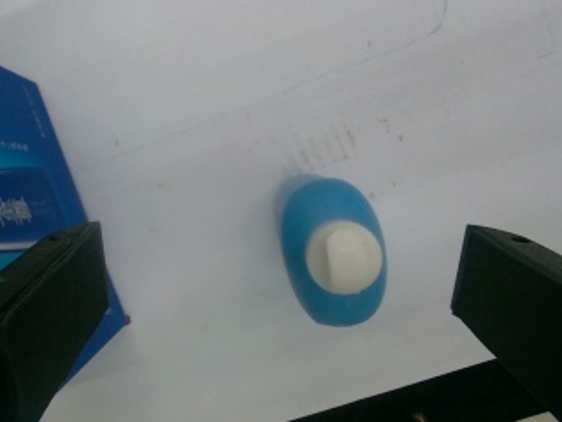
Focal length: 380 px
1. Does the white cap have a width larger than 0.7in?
yep
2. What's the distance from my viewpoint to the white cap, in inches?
6.6in
